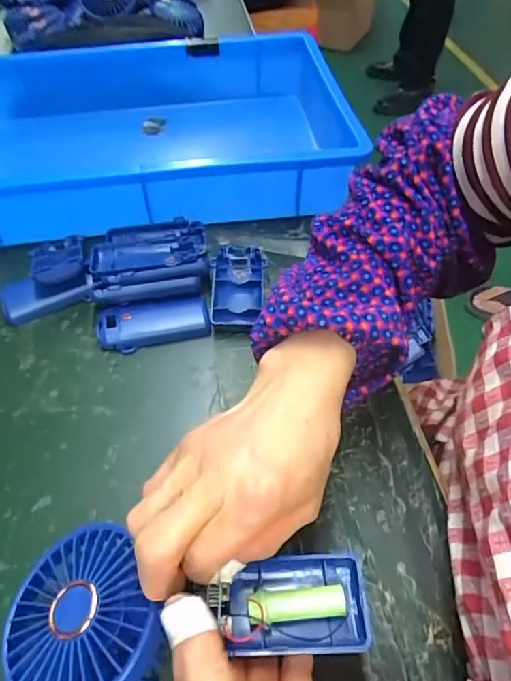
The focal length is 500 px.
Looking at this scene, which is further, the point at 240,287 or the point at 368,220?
the point at 240,287

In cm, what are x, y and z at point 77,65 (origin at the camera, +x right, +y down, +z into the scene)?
(-22.0, -33.9, 62.1)

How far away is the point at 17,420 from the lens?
38.1 centimetres

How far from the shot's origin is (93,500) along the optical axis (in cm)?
34.3

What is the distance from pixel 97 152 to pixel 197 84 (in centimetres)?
16.2

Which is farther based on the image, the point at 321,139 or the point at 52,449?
the point at 321,139

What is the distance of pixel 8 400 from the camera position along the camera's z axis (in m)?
0.391

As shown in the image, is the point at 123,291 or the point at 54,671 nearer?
the point at 54,671

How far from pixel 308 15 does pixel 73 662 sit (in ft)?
7.602

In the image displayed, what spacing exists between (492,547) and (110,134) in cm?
64.8

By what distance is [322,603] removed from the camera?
0.254 metres

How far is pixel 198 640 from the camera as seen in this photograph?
206 mm

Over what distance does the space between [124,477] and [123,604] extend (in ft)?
0.379

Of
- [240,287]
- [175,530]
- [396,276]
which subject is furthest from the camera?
[240,287]

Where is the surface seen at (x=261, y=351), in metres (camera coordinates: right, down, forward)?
(0.003, 0.006, 0.303)

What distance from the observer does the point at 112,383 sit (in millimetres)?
400

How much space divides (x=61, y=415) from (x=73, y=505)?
7.3 cm

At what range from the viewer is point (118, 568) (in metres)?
0.259

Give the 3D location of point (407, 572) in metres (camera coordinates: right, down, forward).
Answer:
(0.094, 0.144, 0.312)

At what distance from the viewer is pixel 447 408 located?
1.381 ft

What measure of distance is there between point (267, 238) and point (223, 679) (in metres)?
0.393

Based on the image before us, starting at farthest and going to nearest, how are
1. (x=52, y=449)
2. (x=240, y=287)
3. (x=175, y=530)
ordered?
(x=240, y=287), (x=52, y=449), (x=175, y=530)

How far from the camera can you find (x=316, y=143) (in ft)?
2.428
